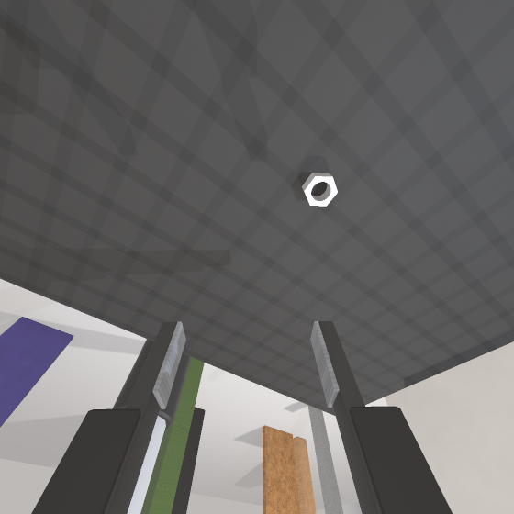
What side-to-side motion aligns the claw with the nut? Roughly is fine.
right by 5 cm
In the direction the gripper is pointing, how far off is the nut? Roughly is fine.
7 cm
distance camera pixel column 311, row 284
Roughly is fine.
20 cm
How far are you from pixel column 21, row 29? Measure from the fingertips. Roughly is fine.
19 cm
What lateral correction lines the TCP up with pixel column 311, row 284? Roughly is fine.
right by 6 cm
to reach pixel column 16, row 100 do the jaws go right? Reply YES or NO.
NO
